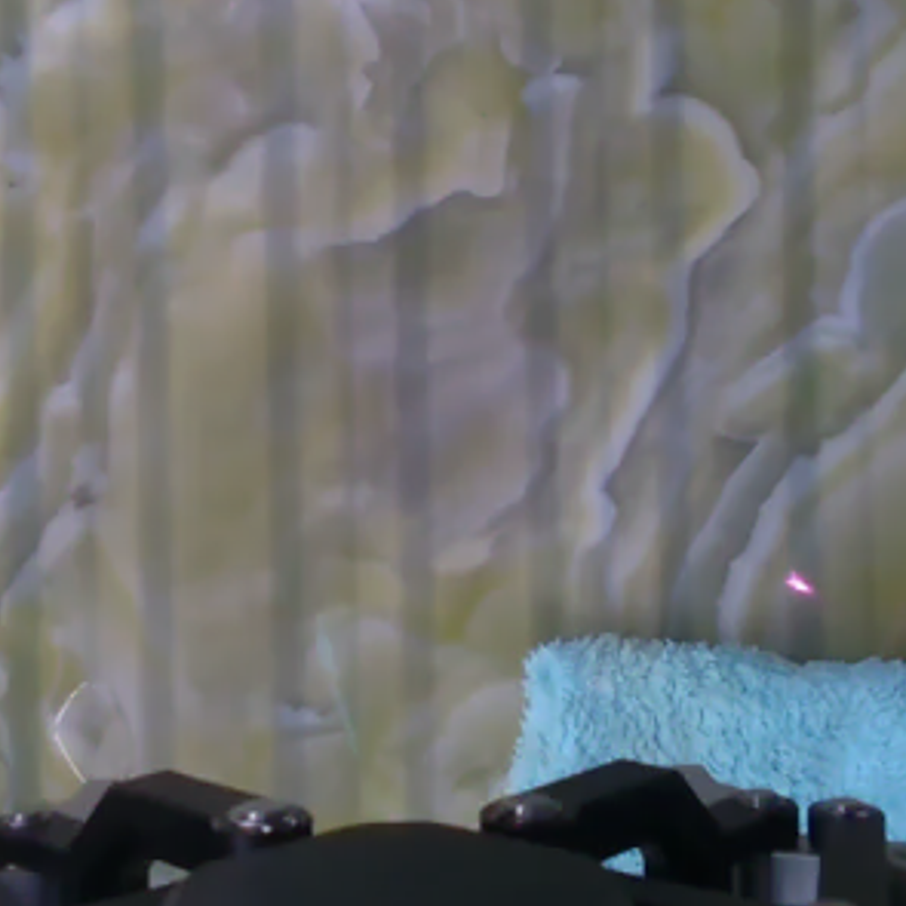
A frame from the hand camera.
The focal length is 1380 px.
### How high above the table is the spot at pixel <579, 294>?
Relative to the table, the height of the spot at pixel <579, 294> is 0.0 centimeters.

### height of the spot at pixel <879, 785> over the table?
Relative to the table, the height of the spot at pixel <879, 785> is 2.1 centimeters.

